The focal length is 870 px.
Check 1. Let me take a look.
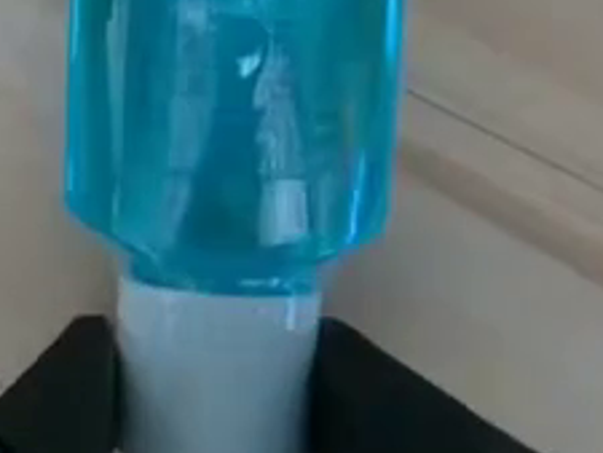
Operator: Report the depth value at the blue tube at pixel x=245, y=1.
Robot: 0.081 meters
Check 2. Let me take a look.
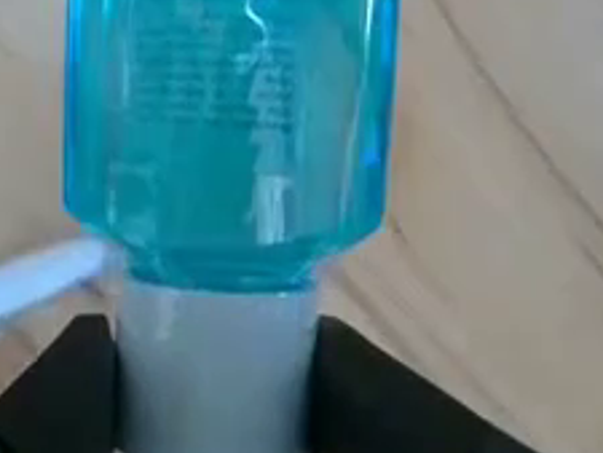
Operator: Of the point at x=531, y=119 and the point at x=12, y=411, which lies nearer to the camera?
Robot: The point at x=12, y=411
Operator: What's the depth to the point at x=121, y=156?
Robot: 0.088 meters
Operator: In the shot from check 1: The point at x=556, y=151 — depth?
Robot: 0.110 meters
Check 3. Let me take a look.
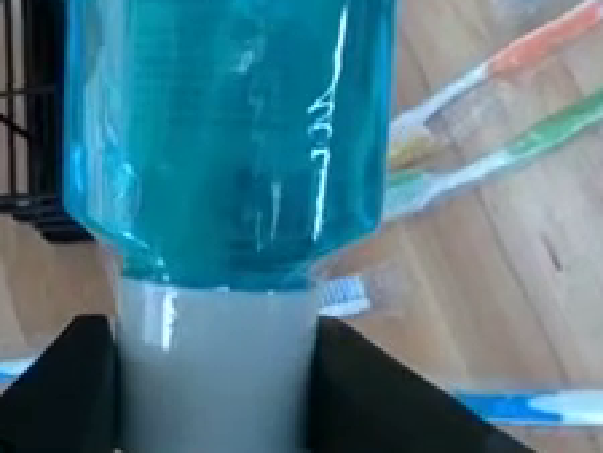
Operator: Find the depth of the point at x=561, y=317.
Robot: 0.378 meters
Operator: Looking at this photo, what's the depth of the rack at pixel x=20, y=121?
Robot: 0.403 meters
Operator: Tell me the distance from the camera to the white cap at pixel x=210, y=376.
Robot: 0.088 meters
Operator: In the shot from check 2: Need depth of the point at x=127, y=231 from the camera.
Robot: 0.089 meters
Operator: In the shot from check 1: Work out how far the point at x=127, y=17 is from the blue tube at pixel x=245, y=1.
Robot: 0.012 meters
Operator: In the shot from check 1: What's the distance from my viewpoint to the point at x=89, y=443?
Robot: 0.072 meters
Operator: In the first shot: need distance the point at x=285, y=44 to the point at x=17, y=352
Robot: 0.049 meters
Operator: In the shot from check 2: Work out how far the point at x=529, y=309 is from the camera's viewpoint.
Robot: 0.282 meters
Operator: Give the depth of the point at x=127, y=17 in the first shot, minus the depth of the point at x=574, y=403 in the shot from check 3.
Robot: -0.284 meters
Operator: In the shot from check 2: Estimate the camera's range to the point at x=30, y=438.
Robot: 0.069 meters
